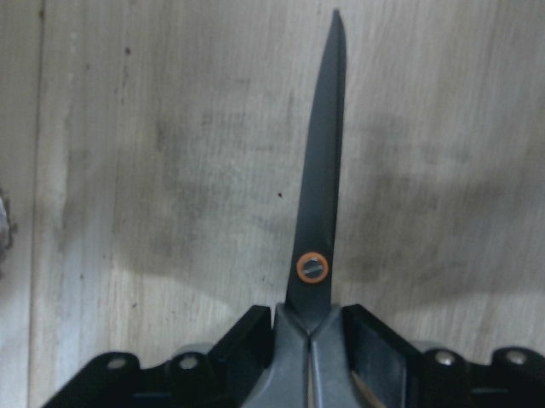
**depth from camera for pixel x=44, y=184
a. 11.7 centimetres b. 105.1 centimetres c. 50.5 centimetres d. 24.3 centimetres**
a. 11.7 centimetres

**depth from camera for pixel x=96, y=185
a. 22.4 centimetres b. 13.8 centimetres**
b. 13.8 centimetres

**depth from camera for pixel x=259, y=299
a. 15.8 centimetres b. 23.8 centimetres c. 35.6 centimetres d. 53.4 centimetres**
a. 15.8 centimetres

